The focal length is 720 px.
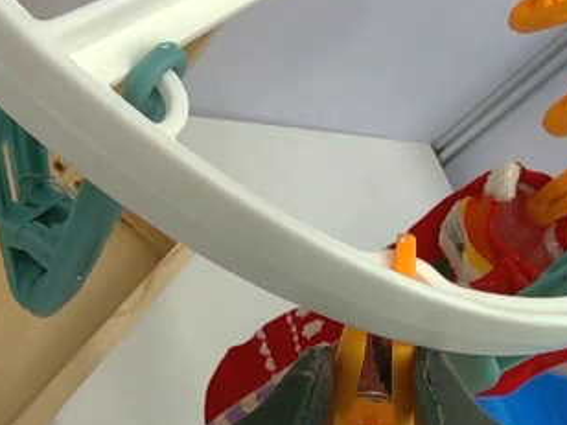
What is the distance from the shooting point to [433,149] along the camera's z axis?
1054 millimetres

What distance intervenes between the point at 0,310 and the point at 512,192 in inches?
16.46

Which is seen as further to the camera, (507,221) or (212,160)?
(212,160)

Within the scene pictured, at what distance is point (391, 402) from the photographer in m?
0.137

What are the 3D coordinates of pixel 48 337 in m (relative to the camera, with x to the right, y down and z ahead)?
(-0.176, 0.096, 0.561)

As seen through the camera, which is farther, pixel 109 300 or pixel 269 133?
pixel 269 133

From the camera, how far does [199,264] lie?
690 millimetres

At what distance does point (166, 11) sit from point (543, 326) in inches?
3.49

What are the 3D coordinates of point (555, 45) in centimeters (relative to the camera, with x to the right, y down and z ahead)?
(34.9, -21.5, 90.8)

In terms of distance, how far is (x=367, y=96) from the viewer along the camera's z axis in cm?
88.7

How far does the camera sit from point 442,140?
3.435 feet

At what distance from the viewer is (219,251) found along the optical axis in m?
0.110

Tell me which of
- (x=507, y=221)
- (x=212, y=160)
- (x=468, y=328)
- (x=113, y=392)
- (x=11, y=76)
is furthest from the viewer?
(x=212, y=160)

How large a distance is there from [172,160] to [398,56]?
76.2cm

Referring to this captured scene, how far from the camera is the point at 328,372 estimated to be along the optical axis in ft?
0.425

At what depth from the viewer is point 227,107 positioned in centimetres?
81.3

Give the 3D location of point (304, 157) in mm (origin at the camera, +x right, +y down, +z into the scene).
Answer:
(27, -64, 868)

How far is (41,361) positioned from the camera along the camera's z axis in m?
0.545

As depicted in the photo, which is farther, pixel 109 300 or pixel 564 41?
pixel 564 41

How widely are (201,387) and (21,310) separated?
6.18 inches

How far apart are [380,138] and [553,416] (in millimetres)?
431

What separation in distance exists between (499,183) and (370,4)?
0.509 meters

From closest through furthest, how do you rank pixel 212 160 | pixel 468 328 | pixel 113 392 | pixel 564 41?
1. pixel 468 328
2. pixel 113 392
3. pixel 212 160
4. pixel 564 41
